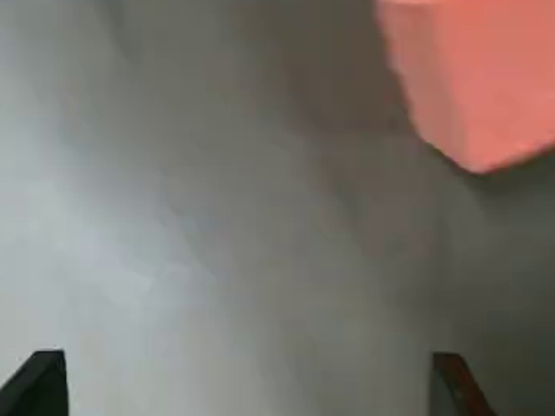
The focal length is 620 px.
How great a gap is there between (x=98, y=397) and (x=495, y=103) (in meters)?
0.227

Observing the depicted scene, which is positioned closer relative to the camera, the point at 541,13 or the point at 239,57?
the point at 541,13

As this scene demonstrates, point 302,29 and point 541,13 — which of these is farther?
point 302,29

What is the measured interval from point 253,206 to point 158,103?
0.203 ft

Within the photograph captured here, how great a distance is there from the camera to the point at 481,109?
20.8 centimetres

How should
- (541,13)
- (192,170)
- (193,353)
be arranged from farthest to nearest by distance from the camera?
(193,353) → (192,170) → (541,13)

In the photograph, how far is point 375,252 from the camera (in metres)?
0.292

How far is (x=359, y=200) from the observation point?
281 millimetres

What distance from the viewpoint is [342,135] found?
0.882 feet

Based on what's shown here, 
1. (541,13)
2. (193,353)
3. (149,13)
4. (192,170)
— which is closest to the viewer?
(541,13)

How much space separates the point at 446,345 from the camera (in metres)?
0.317

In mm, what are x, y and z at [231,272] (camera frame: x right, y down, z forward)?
(-21, 30, 287)

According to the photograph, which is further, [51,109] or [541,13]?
[51,109]

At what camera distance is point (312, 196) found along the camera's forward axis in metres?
0.278

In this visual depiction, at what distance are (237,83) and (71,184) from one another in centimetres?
8.3

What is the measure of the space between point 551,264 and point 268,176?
151mm

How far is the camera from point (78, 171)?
0.261m

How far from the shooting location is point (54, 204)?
0.266 metres

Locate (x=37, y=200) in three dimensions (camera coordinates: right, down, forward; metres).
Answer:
(-0.103, -0.004, 0.264)

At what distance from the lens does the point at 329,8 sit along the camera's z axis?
24.8cm

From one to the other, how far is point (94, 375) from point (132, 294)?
0.047 meters

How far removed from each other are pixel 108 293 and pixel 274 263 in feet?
0.252

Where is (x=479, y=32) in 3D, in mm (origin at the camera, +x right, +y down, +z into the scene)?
(67, -58, 199)
